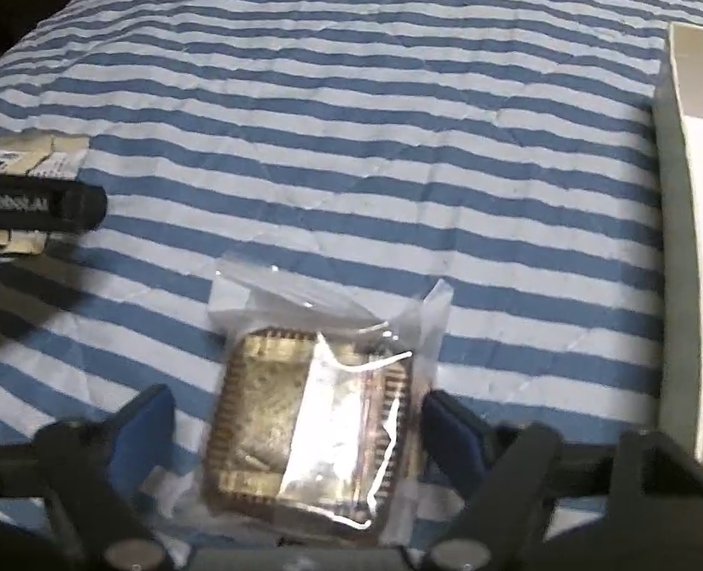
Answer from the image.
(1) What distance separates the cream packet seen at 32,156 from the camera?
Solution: 0.24m.
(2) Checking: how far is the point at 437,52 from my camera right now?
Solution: 0.26m.
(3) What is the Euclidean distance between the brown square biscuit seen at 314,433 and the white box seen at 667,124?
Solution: 0.19m.
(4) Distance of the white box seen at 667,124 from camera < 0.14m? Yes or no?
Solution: No.
